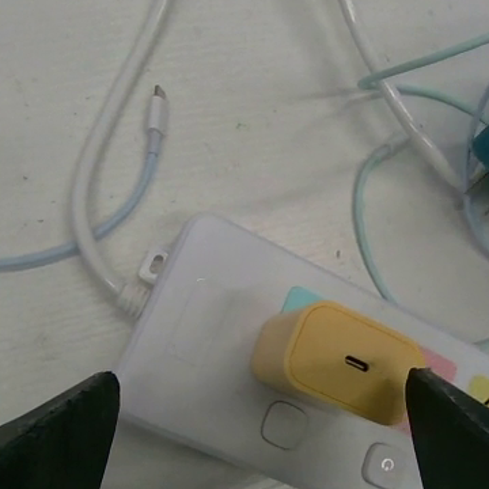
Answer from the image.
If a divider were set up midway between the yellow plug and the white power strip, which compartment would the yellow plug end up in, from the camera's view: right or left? right
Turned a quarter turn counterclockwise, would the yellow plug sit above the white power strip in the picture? yes
